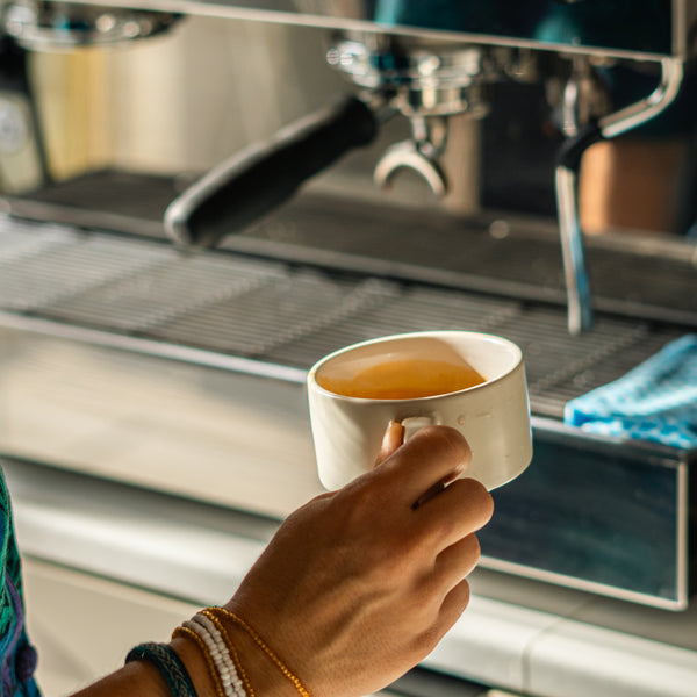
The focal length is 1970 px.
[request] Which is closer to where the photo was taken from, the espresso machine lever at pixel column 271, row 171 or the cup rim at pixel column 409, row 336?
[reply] The cup rim.
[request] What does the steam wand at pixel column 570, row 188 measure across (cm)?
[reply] Approx. 1.2 cm.
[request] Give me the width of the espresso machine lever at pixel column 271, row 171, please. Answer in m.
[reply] Approx. 0.035 m.
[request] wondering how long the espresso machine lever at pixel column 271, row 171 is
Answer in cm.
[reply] Approx. 14.0 cm.
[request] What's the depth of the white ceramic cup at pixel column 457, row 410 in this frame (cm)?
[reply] Approx. 79.9 cm.
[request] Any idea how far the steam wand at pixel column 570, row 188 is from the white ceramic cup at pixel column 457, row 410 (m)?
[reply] Approx. 0.342 m.
